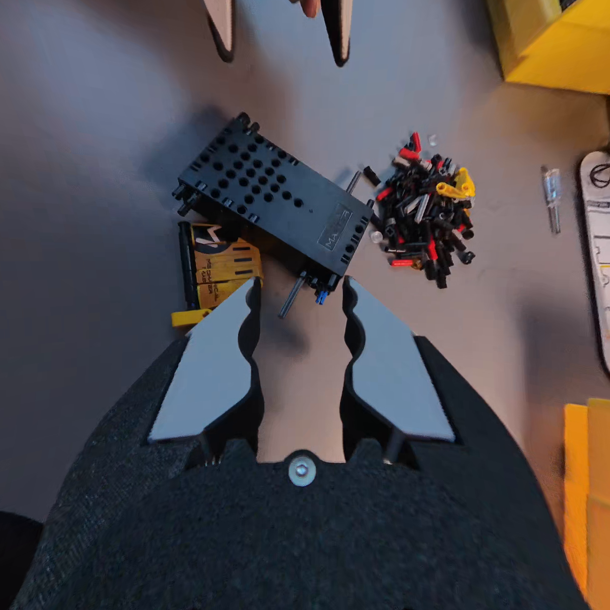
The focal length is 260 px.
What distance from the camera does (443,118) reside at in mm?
223

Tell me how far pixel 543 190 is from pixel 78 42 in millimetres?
378

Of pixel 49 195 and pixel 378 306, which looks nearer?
pixel 378 306

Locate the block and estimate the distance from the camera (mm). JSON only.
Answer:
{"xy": [264, 194], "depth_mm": 148}

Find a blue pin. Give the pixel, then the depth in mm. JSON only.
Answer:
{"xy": [320, 297], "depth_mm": 154}

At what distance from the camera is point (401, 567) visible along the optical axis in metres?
0.04

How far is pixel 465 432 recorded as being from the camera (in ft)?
0.20

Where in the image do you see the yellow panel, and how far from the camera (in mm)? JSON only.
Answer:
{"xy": [224, 267], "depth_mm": 157}

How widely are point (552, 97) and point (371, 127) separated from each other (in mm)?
212

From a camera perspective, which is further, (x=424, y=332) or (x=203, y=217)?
(x=424, y=332)

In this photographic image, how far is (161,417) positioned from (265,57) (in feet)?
0.82

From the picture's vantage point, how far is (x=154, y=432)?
0.06 meters

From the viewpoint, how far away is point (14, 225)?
14.4cm

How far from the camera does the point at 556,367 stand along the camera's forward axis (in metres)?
0.21

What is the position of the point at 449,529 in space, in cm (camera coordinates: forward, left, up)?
(4.4, -2.5, -3.9)

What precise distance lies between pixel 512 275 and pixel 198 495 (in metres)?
0.26

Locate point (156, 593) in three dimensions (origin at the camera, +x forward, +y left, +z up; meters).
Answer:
(0.038, 0.022, -0.042)

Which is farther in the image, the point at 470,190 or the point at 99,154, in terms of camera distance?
the point at 470,190

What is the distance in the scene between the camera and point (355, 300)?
114mm

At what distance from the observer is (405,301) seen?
0.19m
